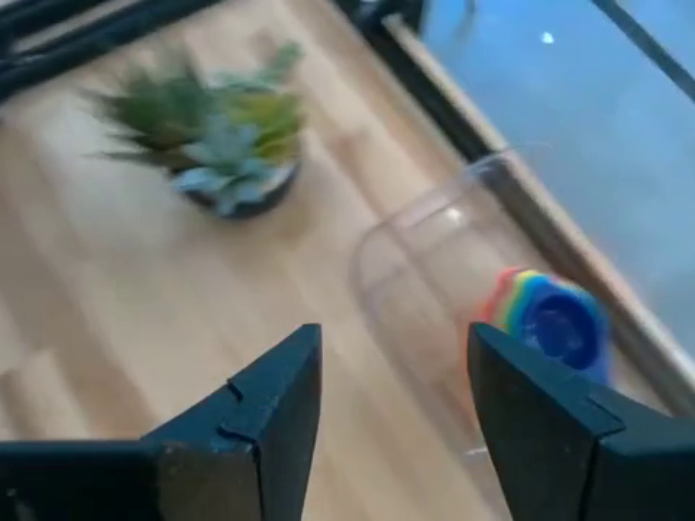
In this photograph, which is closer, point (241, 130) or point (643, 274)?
point (241, 130)

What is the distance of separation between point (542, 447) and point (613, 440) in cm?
1.6

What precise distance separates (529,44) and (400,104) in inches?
56.29

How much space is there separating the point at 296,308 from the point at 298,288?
0.016 m

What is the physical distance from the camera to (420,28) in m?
0.466

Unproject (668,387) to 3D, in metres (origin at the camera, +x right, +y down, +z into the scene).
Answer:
(0.244, 0.097, 0.351)

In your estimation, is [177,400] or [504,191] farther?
[504,191]

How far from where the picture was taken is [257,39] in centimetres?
44.9

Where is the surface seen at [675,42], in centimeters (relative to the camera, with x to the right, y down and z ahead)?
(116.6, -77.5, 163.9)

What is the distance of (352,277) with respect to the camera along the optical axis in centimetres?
37.8

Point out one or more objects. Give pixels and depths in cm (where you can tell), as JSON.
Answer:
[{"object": "clear bin", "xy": [394, 238]}, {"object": "nested measuring cups", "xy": [549, 322], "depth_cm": 29.6}, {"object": "plant", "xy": [217, 123], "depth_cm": 30.0}]

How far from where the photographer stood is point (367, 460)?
13.20 inches

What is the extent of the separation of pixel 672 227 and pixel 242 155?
1.503 m

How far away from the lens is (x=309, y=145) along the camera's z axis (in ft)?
1.361

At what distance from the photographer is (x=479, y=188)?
408 mm

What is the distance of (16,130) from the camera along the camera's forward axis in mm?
406

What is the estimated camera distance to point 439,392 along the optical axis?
1.156 feet

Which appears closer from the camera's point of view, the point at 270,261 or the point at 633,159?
the point at 270,261
